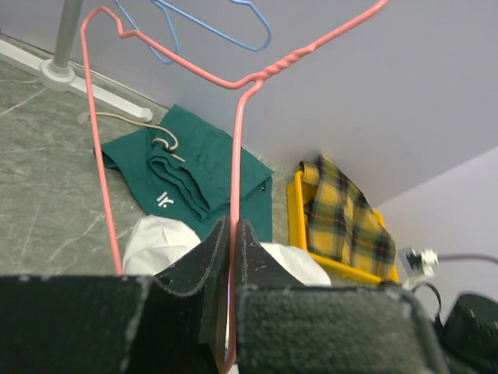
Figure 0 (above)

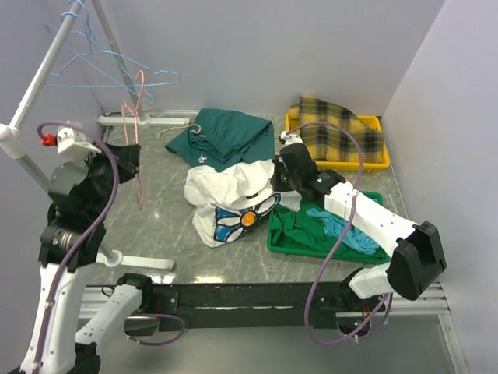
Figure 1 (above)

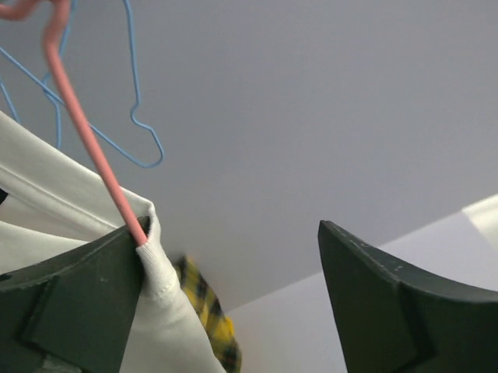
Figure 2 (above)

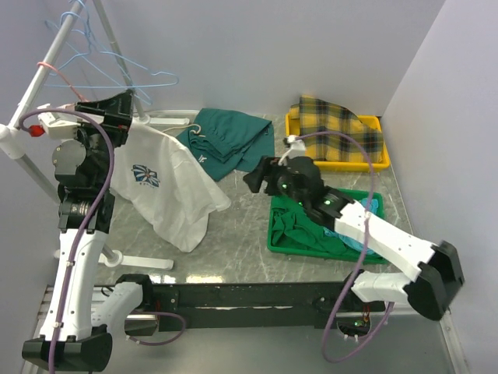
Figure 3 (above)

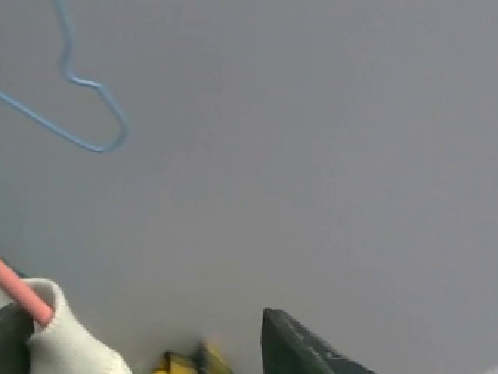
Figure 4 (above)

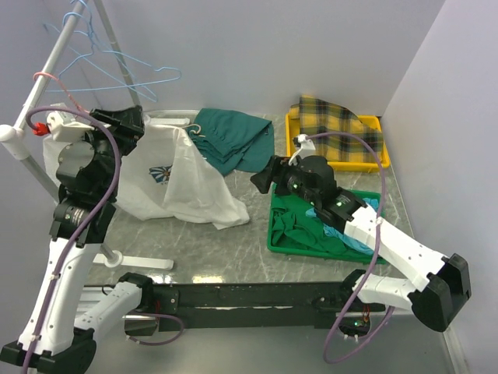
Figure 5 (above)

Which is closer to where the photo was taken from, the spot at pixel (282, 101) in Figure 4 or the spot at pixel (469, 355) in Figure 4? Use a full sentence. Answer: The spot at pixel (282, 101) in Figure 4 and the spot at pixel (469, 355) in Figure 4 differ in depth, and the closer of them is the spot at pixel (282, 101) in Figure 4.
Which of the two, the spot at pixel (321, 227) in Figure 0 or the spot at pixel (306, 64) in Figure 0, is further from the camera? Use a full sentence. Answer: From the camera's viewpoint, the farther of the spot at pixel (321, 227) in Figure 0 and the spot at pixel (306, 64) in Figure 0 is the spot at pixel (321, 227) in Figure 0.
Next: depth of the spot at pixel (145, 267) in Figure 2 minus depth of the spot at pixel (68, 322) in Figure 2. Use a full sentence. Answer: Along the optical axis, the spot at pixel (145, 267) in Figure 2 is offset behind the spot at pixel (68, 322) in Figure 2 by 4.6 cm.
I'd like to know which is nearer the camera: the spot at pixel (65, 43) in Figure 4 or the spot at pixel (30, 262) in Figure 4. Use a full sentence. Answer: Out of the spot at pixel (65, 43) in Figure 4 and the spot at pixel (30, 262) in Figure 4, closest to the camera is the spot at pixel (65, 43) in Figure 4.
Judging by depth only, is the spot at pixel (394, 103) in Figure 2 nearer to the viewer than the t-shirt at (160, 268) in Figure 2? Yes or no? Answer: no
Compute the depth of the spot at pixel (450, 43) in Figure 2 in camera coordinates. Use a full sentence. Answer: The estimated depth of the spot at pixel (450, 43) in Figure 2 from the camera is 57.1 cm.
